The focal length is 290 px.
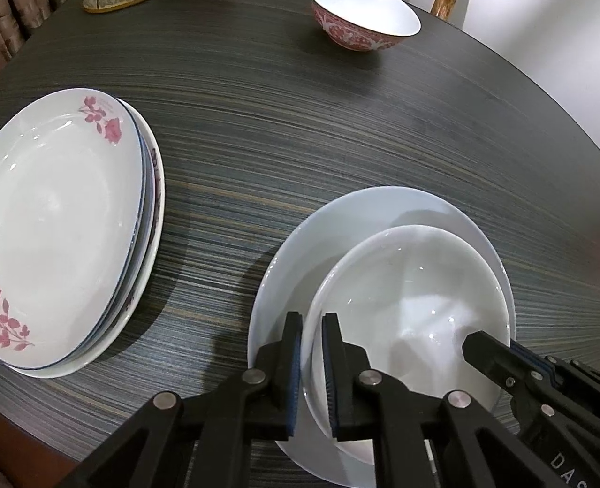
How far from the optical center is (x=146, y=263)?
4.93 inches

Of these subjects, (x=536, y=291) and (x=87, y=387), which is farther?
(x=536, y=291)

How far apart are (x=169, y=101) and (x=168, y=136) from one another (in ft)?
0.11

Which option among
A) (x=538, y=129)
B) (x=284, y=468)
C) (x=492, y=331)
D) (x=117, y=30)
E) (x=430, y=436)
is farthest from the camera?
(x=538, y=129)

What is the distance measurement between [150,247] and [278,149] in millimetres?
110

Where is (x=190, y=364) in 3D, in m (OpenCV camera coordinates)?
(-0.064, 0.070, 0.149)

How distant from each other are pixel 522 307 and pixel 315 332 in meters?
0.23

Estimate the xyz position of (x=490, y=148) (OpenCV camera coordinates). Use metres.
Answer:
(0.203, -0.102, 0.246)

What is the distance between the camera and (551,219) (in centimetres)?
25.1

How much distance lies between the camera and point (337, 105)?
0.21 m

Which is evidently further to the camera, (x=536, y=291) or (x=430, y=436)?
(x=536, y=291)

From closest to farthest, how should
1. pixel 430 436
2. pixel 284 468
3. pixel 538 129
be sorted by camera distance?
pixel 430 436 < pixel 284 468 < pixel 538 129

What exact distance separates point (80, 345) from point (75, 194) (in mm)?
101

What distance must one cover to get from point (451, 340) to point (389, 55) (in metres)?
0.28

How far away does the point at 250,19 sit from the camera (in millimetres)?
222

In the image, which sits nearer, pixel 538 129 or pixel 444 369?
pixel 444 369

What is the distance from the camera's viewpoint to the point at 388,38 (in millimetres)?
192

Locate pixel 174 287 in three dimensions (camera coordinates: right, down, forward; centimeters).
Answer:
(-7.4, 2.6, 15.8)

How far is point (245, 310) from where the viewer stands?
0.16 meters

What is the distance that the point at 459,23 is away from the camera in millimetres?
435

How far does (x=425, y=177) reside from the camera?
21.4 cm

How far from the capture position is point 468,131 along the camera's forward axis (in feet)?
0.80

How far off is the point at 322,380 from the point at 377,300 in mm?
56
